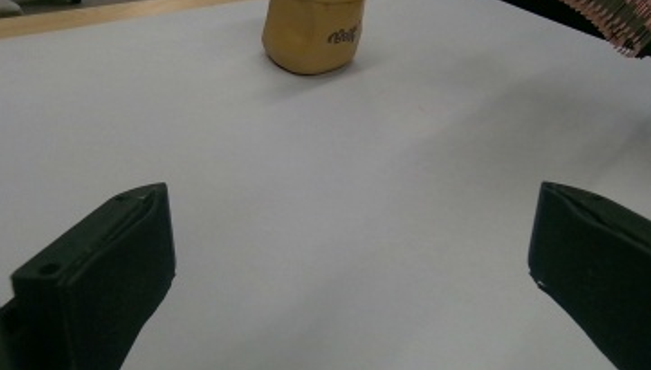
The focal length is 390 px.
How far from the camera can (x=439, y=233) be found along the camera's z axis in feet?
0.717

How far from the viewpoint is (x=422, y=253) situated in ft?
0.679

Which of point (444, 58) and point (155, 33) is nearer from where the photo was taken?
point (155, 33)

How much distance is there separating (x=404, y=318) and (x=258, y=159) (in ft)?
0.409

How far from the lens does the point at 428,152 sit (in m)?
0.271

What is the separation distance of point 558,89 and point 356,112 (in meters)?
0.217

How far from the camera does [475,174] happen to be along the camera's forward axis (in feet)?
0.858

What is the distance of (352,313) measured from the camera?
176mm

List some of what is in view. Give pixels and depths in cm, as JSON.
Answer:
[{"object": "small tan fabric pouch", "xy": [316, 18], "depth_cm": 29.1}]

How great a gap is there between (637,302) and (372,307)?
121mm

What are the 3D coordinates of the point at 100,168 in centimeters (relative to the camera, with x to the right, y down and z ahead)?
(-12.7, -0.9, 21.5)

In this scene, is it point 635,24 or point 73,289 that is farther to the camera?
point 635,24

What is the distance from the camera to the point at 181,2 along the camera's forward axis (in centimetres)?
45.5

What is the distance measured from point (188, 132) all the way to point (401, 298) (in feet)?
0.541

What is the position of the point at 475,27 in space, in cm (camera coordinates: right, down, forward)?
(17.8, -18.6, 46.5)

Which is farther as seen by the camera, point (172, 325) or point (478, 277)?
point (478, 277)

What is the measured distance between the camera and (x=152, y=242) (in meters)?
0.079

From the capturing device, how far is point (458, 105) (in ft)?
1.065
